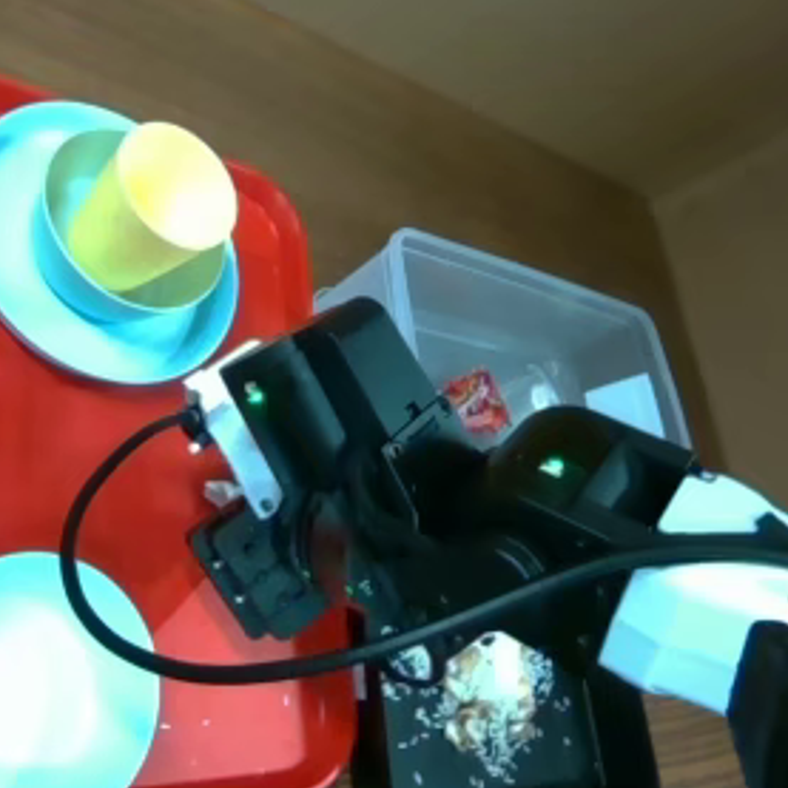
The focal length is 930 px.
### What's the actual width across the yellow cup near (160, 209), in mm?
64 mm

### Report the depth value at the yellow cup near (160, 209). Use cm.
48.0 cm

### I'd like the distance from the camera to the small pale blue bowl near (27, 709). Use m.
0.422 m

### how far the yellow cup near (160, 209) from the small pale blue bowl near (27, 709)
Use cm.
25.1 cm

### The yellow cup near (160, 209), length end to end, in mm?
96 mm

